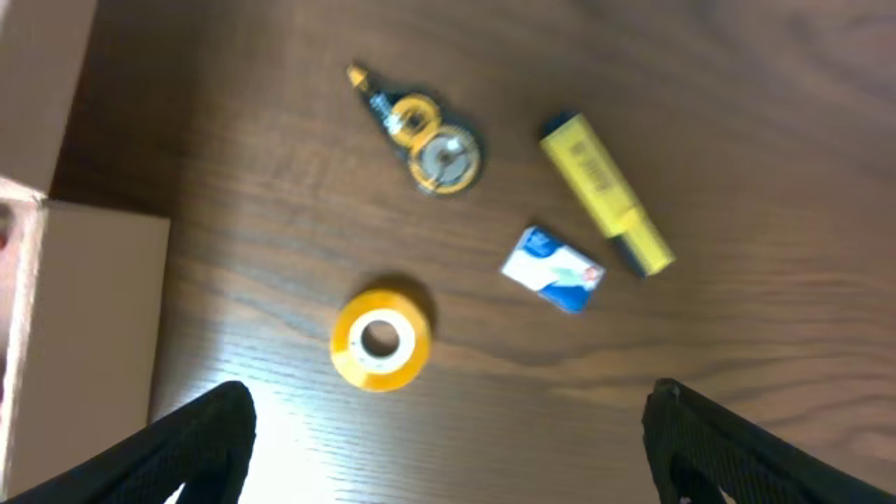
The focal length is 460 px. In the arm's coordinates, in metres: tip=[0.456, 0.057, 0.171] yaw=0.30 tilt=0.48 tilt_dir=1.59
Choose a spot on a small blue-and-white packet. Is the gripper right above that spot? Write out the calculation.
Small blue-and-white packet: at (555, 269)
Going straight down, the gripper lands at: (403, 319)
Error right in the image ≈ 0.090 m
Error up in the image ≈ 0.029 m
Image right, in the arm's axes = (cos(yaw), sin(yaw)) = (cos(0.30), sin(0.30)) = (0.955, 0.296)
Image up, in the arm's axes = (-sin(yaw), cos(yaw)) = (-0.296, 0.955)
Move = error right × image right + error up × image up = 0.090 × (0.955, 0.296) + 0.029 × (-0.296, 0.955) = (0.077, 0.054) m
New position = tip + move = (0.456, 0.057) + (0.077, 0.054) = (0.533, 0.111) m
Length of the move = √(0.077² + 0.054²) = 0.094 m
Lined up (within 0.02 m)? 0.094 ≥ 0.02, so no
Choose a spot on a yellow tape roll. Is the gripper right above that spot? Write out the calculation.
Yellow tape roll: at (378, 340)
Going straight down, the gripper lands at: (403, 319)
Error right in the image ≈ -0.013 m
Error up in the image ≈ -0.015 m
Image right, in the arm's axes = (cos(yaw), sin(yaw)) = (cos(0.30), sin(0.30)) = (0.955, 0.296)
Image up, in the arm's axes = (-sin(yaw), cos(yaw)) = (-0.296, 0.955)
Move = error right × image right + error up × image up = -0.013 × (0.955, 0.296) + (-0.015) × (-0.296, 0.955) = (-0.008, -0.018) m
New position = tip + move = (0.456, 0.057) + (-0.008, -0.018) = (0.448, 0.039) m
Length of the move = √((-0.008)² + (-0.018)²) = 0.01970 m
Lined up (within 0.02 m)? 0.01970 < 0.02, so yes
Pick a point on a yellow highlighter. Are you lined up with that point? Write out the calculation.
Yellow highlighter: at (604, 195)
Going straight down, the gripper lands at: (403, 319)
Error right in the image ≈ 0.120 m
Error up in the image ≈ 0.075 m
Image right, in the arm's axes = (cos(yaw), sin(yaw)) = (cos(0.30), sin(0.30)) = (0.955, 0.296)
Image up, in the arm's axes = (-sin(yaw), cos(yaw)) = (-0.296, 0.955)
Move = error right × image right + error up × image up = 0.120 × (0.955, 0.296) + 0.075 × (-0.296, 0.955) = (0.092, 0.107) m
New position = tip + move = (0.456, 0.057) + (0.092, 0.107) = (0.548, 0.164) m
Length of the move = √(0.092² + 0.107²) = 0.141 m
Lined up (within 0.02 m)? 0.141 ≥ 0.02, so no
